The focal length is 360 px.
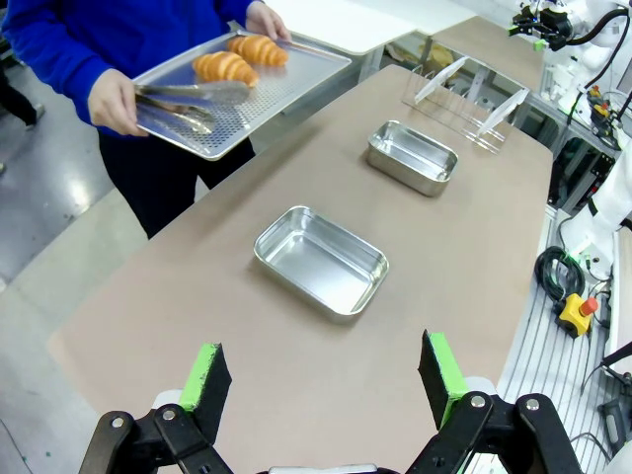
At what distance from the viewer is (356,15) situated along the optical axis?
1.385 m

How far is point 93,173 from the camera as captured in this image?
183.1 centimetres

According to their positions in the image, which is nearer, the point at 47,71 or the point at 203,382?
the point at 203,382

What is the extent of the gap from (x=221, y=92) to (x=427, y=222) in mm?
439

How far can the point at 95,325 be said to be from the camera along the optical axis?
0.459 meters

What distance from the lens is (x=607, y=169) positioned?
55.08 inches

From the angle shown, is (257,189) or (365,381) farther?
(257,189)

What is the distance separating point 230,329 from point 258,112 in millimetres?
329

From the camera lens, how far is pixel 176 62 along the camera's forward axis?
0.584m

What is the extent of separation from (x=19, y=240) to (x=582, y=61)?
10.000 ft

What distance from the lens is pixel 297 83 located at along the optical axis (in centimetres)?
59.4

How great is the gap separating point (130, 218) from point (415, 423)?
169.8 cm

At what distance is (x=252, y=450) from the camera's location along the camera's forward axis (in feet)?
1.300

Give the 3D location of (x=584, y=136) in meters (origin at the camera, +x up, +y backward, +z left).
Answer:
(0.513, -1.342, -1.299)

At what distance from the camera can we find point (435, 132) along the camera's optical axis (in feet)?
2.818

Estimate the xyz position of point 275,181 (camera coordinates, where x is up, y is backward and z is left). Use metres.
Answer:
(0.117, -0.675, 0.079)

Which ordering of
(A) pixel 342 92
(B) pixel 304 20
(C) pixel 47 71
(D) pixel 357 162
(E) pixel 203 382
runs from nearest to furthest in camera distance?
(E) pixel 203 382 → (C) pixel 47 71 → (D) pixel 357 162 → (B) pixel 304 20 → (A) pixel 342 92

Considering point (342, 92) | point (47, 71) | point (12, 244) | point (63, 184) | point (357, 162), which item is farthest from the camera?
point (342, 92)

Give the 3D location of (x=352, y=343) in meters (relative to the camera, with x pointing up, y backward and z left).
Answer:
(-0.146, -0.506, -0.052)

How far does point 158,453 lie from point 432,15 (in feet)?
7.950

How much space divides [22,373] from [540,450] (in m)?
1.770

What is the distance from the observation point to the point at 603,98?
1.590 m

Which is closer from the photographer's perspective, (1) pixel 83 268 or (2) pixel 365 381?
(2) pixel 365 381
